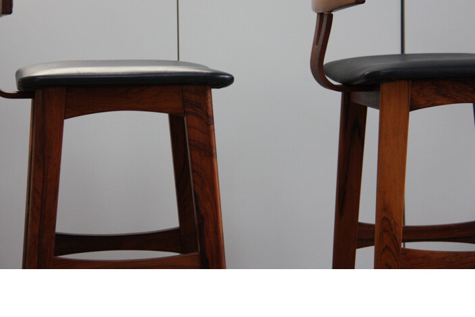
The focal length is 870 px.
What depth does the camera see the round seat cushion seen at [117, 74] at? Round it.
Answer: about 156 cm
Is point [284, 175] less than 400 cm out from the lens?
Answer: yep
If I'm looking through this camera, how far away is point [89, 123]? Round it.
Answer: about 231 cm
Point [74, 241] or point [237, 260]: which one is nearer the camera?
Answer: point [74, 241]
